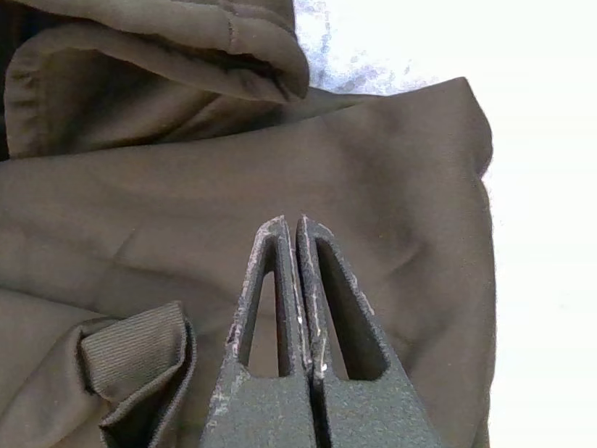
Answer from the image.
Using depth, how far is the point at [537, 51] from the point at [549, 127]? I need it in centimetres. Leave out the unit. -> 4.6
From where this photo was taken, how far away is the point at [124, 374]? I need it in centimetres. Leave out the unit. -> 22.7
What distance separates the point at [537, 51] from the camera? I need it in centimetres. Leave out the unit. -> 27.9
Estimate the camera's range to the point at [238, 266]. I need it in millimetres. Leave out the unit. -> 248
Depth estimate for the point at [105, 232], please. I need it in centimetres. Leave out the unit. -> 25.4
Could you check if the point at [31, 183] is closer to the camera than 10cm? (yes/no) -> no
